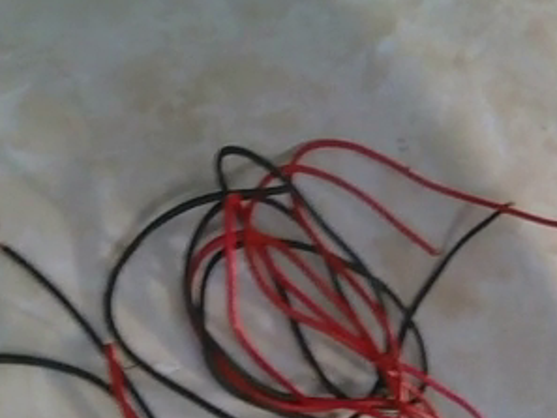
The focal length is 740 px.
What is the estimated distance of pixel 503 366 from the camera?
0.360 m

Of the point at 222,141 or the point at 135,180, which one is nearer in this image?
the point at 135,180

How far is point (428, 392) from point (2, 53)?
0.224 metres

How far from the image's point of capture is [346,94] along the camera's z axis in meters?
0.355

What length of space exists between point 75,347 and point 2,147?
2.89 inches

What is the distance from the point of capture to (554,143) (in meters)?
0.438

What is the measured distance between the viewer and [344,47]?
364 millimetres

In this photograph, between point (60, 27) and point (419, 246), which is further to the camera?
point (419, 246)

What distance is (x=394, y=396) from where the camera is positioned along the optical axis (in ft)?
0.958

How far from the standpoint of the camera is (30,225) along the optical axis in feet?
0.835

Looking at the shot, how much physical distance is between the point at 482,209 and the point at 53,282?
22.8 centimetres

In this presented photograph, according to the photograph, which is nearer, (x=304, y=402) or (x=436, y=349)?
(x=304, y=402)

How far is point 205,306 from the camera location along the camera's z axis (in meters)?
0.281

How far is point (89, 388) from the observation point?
9.73 inches

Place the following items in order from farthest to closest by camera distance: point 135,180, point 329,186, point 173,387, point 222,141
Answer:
1. point 329,186
2. point 222,141
3. point 135,180
4. point 173,387

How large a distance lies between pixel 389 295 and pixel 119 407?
0.133m

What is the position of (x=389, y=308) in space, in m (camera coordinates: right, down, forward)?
(0.050, 0.045, 0.331)

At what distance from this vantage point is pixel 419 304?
1.114 ft

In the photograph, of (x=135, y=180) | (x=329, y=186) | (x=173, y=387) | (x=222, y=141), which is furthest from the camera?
(x=329, y=186)

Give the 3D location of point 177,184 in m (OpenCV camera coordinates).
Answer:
(-0.039, -0.009, 0.291)

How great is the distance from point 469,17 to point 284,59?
0.142 m

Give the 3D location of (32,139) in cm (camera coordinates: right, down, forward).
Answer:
(-8.6, -2.4, 26.5)
